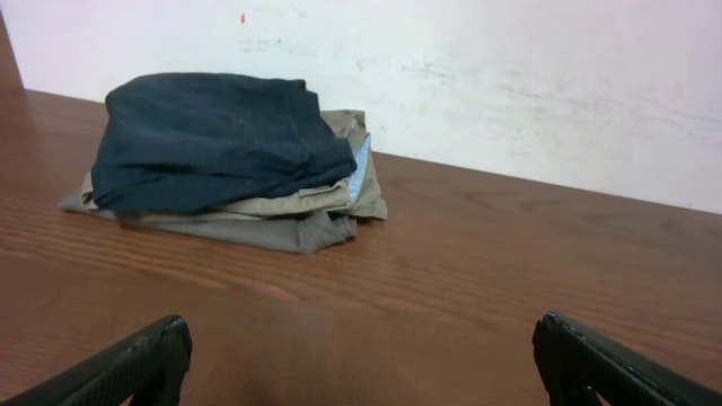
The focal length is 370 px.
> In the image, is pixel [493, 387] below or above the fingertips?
below
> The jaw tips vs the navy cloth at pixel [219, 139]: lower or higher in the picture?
lower
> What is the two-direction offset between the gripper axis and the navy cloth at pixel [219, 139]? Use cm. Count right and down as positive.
(-15.0, 3.5)
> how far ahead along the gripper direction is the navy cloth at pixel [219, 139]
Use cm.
29.9
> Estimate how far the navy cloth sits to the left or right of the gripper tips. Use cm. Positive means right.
-15.0
